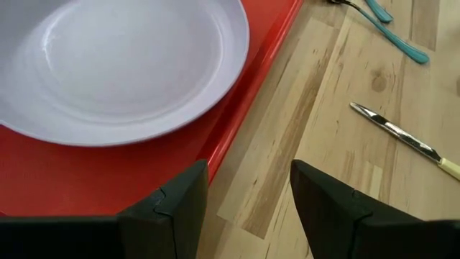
Find the depth of the yellow-handled knife at x=420, y=147.
=> 245mm
Find the depth of the tray at x=62, y=180.
=> 185mm
Which way should the end effector shift to line up with the tray at x=62, y=180, left or right?
=> left
In the wrist camera, up or down from the end effector centerline, how far is the tray at x=62, y=180?
=> 45mm down
Is the yellow-handled knife at x=420, y=147 on the left or right of the gripper as seen in the photo?
=> right
